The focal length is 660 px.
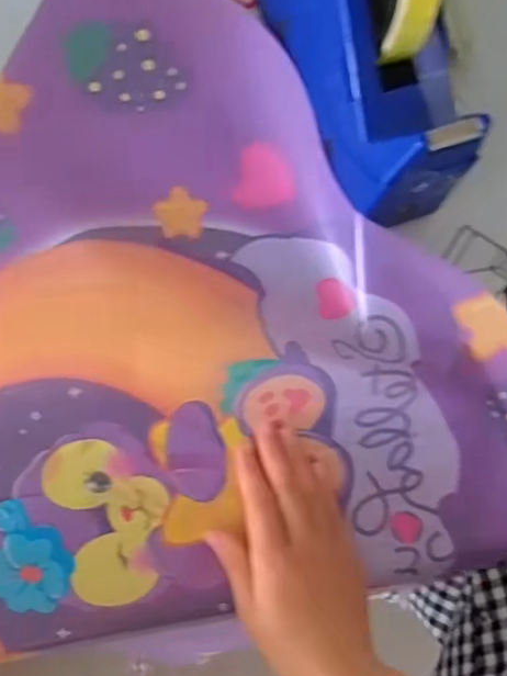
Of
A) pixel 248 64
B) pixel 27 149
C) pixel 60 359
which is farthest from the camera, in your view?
pixel 248 64

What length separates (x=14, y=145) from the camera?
0.47m

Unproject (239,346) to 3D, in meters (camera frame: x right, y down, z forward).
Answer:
(-0.011, 0.008, 0.450)

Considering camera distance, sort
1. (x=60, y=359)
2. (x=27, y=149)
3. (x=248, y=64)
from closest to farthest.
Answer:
(x=60, y=359), (x=27, y=149), (x=248, y=64)

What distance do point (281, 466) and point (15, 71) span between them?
335 mm

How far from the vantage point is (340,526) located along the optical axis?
426 mm

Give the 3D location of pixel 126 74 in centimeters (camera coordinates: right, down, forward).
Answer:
(-9.4, -18.4, 50.7)

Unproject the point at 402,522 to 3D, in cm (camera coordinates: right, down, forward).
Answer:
(9.8, 12.6, 45.3)

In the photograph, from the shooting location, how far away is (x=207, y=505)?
1.388 ft

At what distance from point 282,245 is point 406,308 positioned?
94 millimetres

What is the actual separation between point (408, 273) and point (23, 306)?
257mm

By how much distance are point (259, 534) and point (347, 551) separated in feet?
0.19

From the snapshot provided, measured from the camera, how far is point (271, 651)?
0.37 metres

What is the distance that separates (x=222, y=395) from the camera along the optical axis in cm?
44.8

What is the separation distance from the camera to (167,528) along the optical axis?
418mm

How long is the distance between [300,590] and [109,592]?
4.75 inches

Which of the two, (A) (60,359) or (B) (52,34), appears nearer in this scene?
(A) (60,359)

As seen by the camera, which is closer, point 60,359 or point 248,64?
point 60,359

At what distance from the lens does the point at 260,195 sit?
0.50 meters

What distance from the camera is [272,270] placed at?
0.49 m

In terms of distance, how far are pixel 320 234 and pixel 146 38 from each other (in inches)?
7.51

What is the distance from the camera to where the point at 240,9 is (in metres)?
0.54
